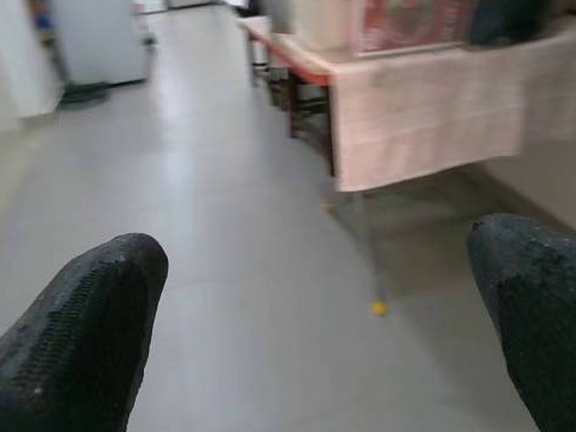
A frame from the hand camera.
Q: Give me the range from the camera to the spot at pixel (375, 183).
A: About 92.4 cm
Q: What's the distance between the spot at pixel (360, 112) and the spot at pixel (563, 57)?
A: About 40.1 cm
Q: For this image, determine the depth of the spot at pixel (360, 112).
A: About 83.2 cm
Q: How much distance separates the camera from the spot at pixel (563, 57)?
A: About 87.9 cm
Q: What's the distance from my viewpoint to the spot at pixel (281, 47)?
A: About 107.5 cm
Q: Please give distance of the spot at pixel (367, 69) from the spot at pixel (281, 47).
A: About 34.6 cm
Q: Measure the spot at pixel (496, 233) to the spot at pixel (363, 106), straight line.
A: About 76.1 cm
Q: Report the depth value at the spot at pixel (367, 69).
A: About 79.3 cm
